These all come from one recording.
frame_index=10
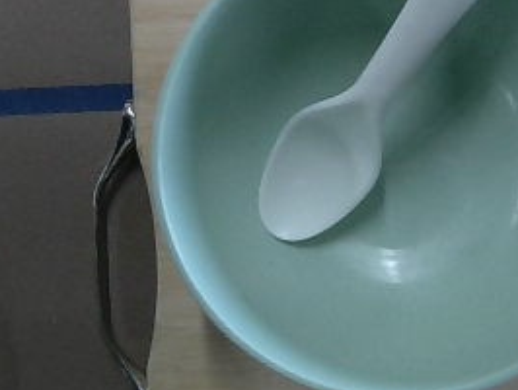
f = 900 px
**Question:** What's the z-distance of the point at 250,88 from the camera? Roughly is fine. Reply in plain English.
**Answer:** Around 284 millimetres.

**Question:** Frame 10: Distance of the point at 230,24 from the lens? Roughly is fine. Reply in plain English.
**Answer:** I'd estimate 263 millimetres.

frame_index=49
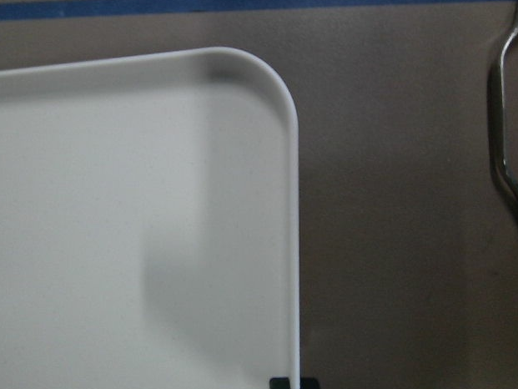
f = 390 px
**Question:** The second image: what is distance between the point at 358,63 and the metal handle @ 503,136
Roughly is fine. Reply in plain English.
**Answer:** Straight line: 78 millimetres.

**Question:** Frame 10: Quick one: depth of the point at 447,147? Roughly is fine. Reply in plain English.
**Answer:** The camera is 295 millimetres from the point at 447,147.

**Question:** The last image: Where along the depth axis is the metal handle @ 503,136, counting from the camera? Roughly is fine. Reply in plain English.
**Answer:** Somewhere near 184 millimetres.

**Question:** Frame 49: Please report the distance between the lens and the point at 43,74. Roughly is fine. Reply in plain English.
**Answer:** The point at 43,74 sits about 202 millimetres away.

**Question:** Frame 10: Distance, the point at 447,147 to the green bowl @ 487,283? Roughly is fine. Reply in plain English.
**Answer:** It comes to 48 millimetres.

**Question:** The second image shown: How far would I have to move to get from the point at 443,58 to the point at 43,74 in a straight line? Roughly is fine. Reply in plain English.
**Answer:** They're about 205 millimetres apart.

